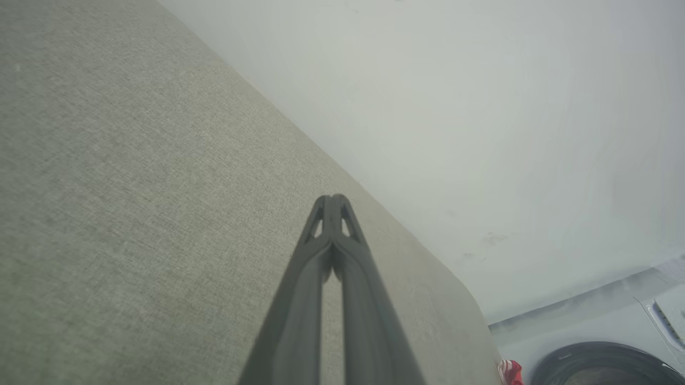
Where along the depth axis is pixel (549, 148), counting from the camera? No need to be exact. Looks like 64 cm.
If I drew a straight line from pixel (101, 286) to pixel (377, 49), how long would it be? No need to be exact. They're about 54 cm apart.
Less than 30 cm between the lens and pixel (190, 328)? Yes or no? yes
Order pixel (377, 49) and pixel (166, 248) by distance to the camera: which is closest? Pixel (166, 248) is closest.
